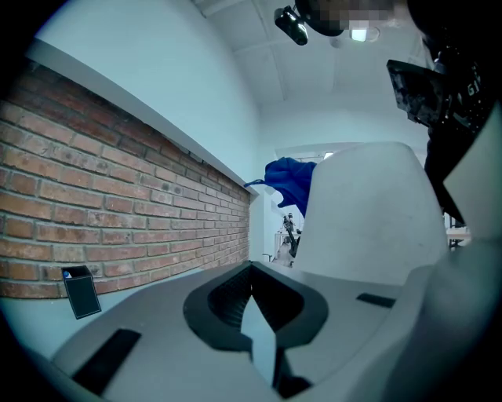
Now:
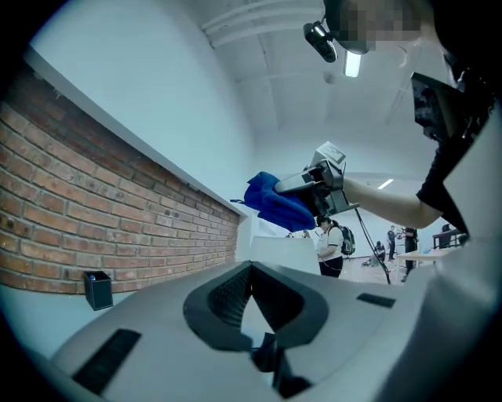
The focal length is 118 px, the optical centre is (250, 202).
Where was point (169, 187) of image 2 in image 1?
[166, 156]
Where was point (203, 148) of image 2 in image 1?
[204, 110]
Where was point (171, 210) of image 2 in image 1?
[170, 184]
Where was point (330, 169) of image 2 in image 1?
moved
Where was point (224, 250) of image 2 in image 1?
[237, 232]
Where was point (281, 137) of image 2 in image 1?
[288, 108]
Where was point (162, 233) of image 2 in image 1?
[161, 213]
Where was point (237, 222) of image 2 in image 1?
[248, 201]
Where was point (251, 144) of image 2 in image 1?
[256, 117]
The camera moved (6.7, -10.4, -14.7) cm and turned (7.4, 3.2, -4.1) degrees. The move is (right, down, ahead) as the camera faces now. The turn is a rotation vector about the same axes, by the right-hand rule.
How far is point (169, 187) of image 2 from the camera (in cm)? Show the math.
Match in image 1: (166, 156)
Lens distortion: too large to triangulate
Estimated depth ≈ 65.3 cm
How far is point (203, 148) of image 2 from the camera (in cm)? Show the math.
Match in image 1: (204, 110)
Lens distortion: too large to triangulate
Estimated depth ≈ 76.5 cm
